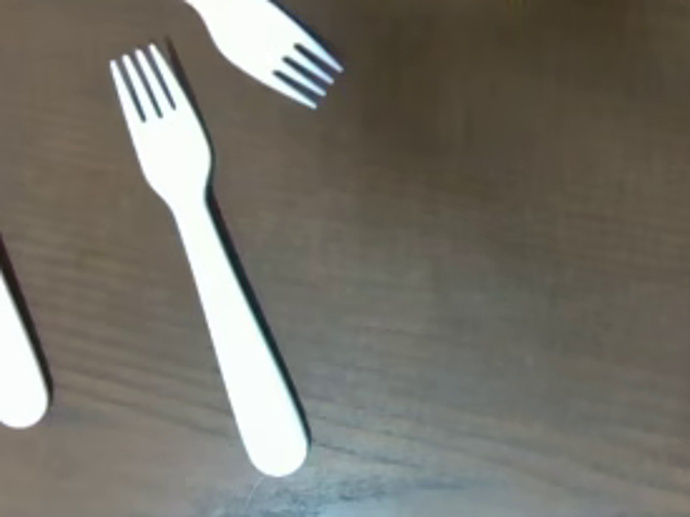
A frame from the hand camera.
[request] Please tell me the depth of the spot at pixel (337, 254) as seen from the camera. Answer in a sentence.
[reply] The distance from the camera to the spot at pixel (337, 254) comes out to 30 centimeters.
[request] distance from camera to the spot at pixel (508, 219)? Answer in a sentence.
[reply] From the lens, the spot at pixel (508, 219) is about 29 centimeters away.
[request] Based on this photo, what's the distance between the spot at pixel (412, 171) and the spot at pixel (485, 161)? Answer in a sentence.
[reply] The spot at pixel (485, 161) lies at a distance from the spot at pixel (412, 171) of about 3 centimeters.
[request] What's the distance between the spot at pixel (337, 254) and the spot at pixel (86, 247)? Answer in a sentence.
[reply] The distance of the spot at pixel (337, 254) from the spot at pixel (86, 247) is about 10 centimeters.
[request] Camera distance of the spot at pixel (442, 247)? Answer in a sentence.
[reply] Looking through the camera, the spot at pixel (442, 247) is about 30 centimeters away.
